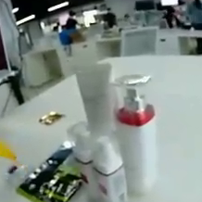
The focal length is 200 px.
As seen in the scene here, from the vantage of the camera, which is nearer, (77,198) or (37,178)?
(77,198)

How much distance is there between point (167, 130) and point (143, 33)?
1.68 m

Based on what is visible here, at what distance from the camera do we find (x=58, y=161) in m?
0.35

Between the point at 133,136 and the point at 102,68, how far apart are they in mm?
84

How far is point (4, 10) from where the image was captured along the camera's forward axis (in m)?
3.83

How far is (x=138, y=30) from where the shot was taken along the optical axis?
1833mm

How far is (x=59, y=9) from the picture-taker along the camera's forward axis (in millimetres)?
4925

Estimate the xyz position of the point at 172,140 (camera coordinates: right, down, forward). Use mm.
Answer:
(145, 74, 364)

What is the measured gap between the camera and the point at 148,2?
15.450 ft

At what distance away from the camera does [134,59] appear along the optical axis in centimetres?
111.3

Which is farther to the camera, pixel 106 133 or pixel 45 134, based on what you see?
pixel 45 134

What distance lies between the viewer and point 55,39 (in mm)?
3187

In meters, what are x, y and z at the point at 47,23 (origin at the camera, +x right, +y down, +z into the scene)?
(-1.400, -2.195, 4.985)

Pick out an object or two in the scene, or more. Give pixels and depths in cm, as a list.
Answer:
- bottles (121, 143): 23.0 cm

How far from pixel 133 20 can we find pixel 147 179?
5021 mm

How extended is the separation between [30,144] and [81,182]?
0.666 feet

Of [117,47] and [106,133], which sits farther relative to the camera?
[117,47]

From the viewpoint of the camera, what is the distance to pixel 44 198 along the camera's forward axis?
27.0cm
